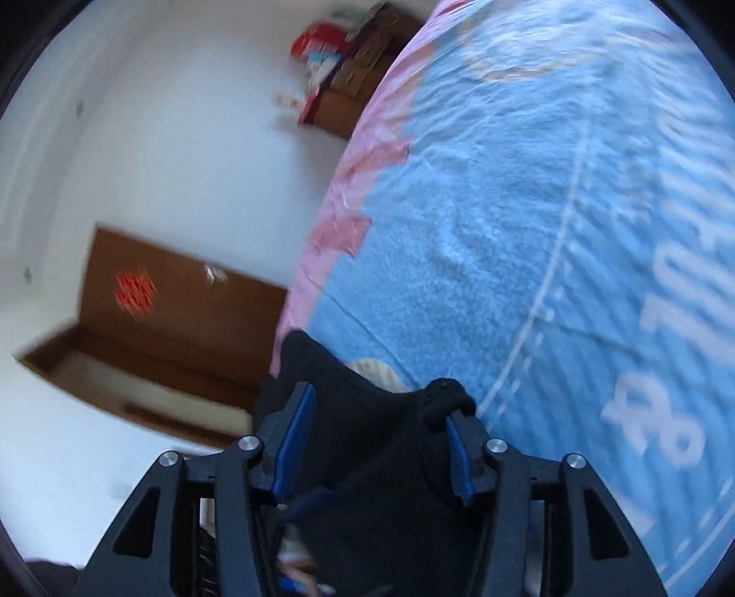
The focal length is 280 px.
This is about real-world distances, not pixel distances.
So how far is point (157,149) from point (268,237)? -> about 1.14 m
So how far is point (214,426) from point (458,173)? -> about 2.27 m
So how far is point (236,99) from point (385,453)? -> about 2.26 m
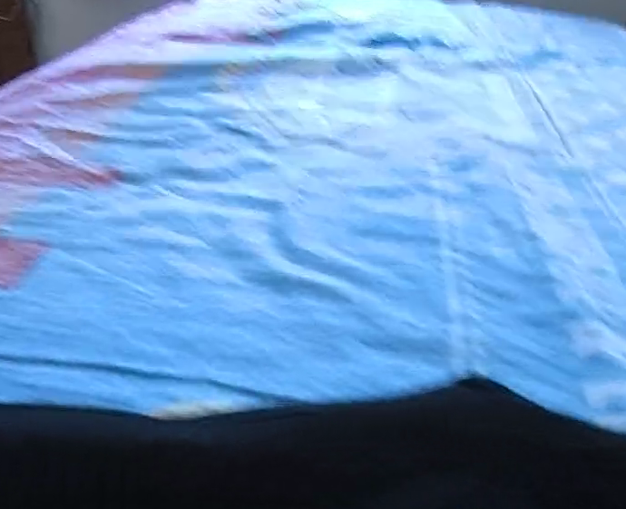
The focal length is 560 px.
So how far is point (388,481) from point (536,478)? -> about 0.05 m
So how far is point (273,347) from point (421,389)? -> about 0.06 m
So how far is point (357,484) from point (302,233)? -> about 0.16 m
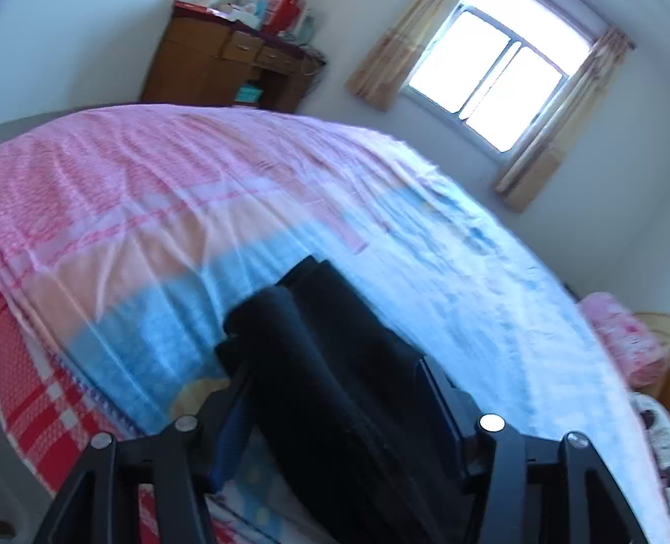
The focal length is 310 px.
So how far is point (203,76) from point (442,46)? -> about 1.73 m
So how far is point (165,400) from point (327,424)? -> about 0.06 m
So how far is point (213,151) from point (129,375)? -> about 0.23 m
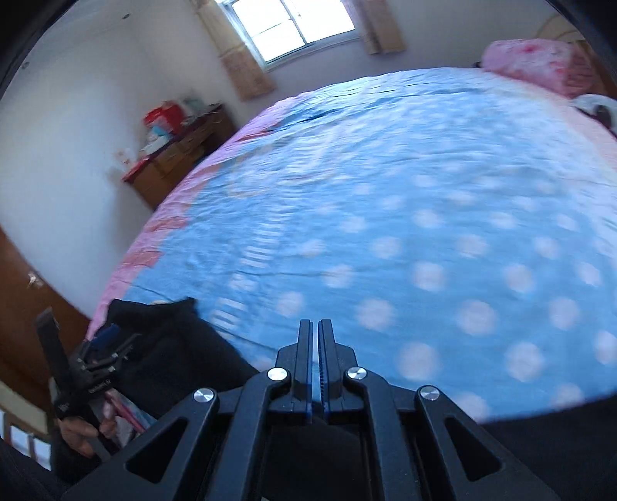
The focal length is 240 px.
So how far is point (285,93) from point (178,278)? -> about 2.19 m
So how far is point (156,399) from point (162,179)? -> about 1.84 m
So how far is point (288,78) from point (428,369)? -> about 2.36 m
